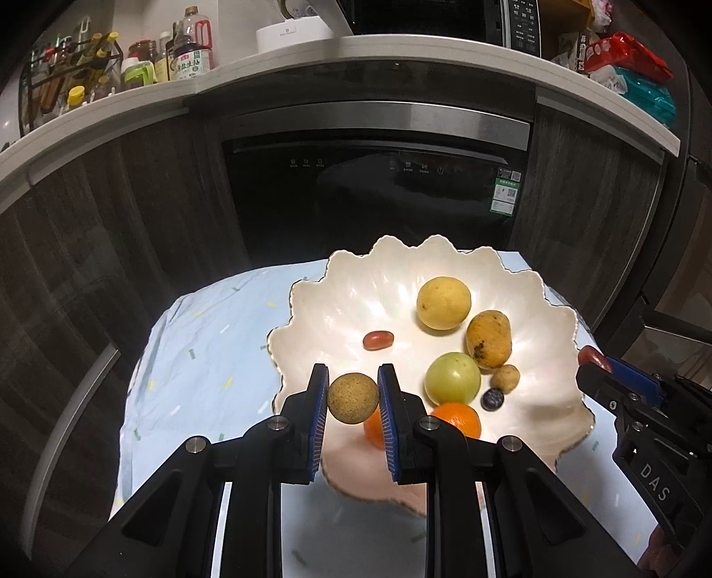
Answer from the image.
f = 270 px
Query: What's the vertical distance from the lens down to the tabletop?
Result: about 22.4 centimetres
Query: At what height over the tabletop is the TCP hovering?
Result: about 11.0 centimetres
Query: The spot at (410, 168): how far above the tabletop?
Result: about 11.2 centimetres
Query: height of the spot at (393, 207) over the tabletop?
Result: about 3.2 centimetres
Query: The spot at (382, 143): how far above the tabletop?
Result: about 15.1 centimetres
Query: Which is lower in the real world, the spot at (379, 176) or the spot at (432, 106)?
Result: the spot at (379, 176)
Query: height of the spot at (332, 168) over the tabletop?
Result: about 9.7 centimetres
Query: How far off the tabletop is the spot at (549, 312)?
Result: about 6.4 centimetres
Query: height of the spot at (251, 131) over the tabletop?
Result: about 17.5 centimetres
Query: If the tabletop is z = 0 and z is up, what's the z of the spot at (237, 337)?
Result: about 0.0 centimetres
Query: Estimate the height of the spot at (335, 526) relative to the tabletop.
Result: about 0.0 centimetres
